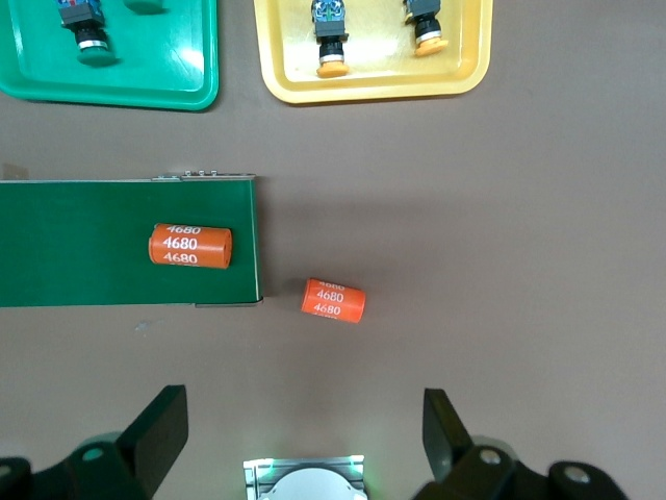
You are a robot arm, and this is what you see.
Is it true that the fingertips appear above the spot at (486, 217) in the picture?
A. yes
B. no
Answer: B. no
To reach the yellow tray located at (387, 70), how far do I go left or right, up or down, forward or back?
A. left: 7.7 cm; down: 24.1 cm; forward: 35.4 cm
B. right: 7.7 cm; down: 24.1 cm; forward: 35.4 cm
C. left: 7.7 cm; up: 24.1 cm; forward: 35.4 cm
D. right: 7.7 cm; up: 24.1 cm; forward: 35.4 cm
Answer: D. right: 7.7 cm; up: 24.1 cm; forward: 35.4 cm
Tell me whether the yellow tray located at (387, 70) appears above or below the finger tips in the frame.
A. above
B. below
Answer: A. above
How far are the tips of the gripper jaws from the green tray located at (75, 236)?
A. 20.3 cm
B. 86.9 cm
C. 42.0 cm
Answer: C. 42.0 cm
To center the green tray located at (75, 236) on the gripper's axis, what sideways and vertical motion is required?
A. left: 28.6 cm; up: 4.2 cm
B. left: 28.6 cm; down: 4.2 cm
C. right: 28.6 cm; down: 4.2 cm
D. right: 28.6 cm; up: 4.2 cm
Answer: A. left: 28.6 cm; up: 4.2 cm
